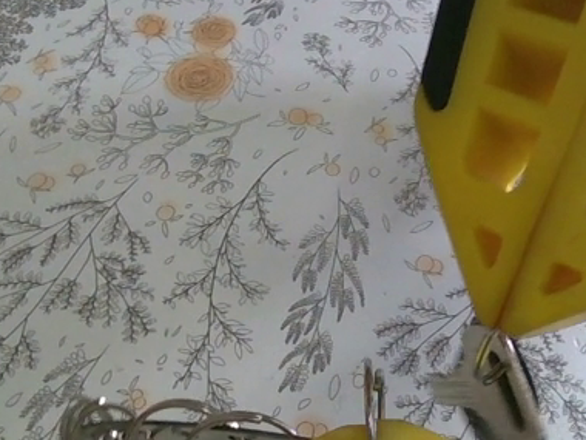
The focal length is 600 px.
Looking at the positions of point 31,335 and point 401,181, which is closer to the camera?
point 31,335

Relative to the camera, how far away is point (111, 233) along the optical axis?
0.306 m

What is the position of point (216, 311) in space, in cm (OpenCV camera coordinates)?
(-3.5, 4.2, 28.2)

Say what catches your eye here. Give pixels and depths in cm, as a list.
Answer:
- key (486, 396): 10.3 cm

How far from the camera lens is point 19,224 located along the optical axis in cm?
31.0

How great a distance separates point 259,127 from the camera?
345 millimetres

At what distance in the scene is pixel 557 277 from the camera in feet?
0.267

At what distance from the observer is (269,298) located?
0.285m

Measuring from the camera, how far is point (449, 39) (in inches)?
3.35

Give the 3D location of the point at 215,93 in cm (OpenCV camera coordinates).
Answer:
(-4.4, -7.3, 35.9)

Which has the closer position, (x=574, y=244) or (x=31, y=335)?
(x=574, y=244)

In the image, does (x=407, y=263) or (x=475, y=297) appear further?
(x=407, y=263)

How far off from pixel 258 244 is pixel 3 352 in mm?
120

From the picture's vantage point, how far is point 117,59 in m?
0.374

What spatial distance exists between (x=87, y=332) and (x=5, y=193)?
0.093 metres

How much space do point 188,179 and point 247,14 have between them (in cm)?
13.7

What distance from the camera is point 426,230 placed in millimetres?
305

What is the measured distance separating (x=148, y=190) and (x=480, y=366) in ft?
0.816
